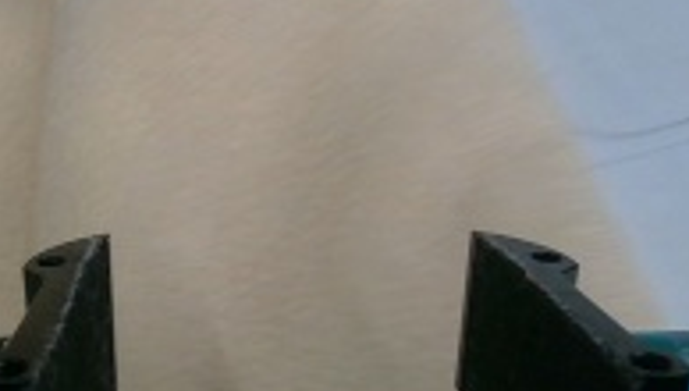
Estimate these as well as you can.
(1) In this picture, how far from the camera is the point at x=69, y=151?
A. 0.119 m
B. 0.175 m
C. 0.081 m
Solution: B
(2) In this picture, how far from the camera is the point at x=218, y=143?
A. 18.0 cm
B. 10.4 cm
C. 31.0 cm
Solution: A
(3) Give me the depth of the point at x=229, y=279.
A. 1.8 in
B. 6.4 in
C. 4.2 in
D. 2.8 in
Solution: B
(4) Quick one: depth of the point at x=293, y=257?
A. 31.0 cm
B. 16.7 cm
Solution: B
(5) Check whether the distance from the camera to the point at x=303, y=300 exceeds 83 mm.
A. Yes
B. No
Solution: A
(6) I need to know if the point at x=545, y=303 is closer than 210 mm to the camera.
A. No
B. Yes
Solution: B
